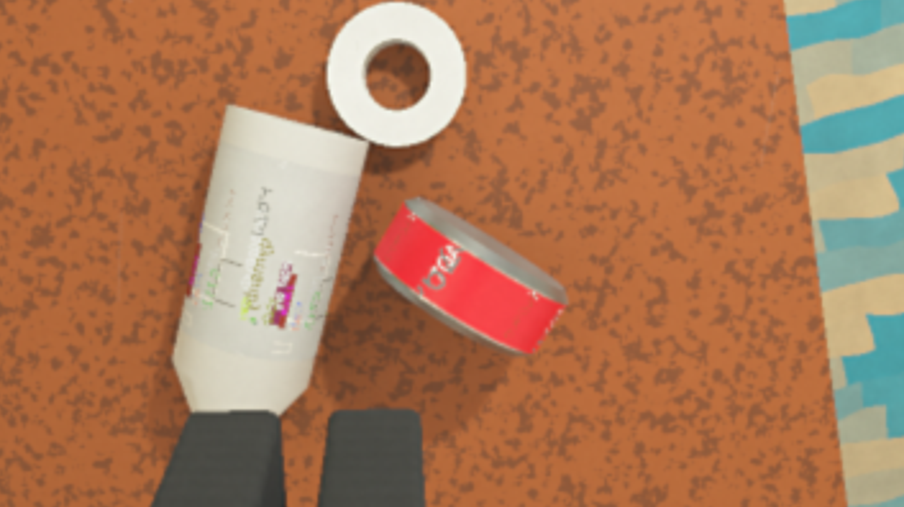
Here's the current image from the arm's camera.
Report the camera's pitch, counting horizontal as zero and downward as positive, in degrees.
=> 83 degrees
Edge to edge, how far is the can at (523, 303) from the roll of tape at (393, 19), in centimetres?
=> 2.7 cm
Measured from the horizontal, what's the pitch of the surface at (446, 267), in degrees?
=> 20 degrees
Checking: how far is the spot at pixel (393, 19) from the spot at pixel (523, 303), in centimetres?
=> 14.4 cm
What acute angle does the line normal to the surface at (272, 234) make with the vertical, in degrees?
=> 9 degrees
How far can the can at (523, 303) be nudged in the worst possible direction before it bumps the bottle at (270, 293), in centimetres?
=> 1.6 cm
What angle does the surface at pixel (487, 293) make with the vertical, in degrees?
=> 83 degrees
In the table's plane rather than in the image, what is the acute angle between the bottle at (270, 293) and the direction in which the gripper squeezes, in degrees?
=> 75 degrees
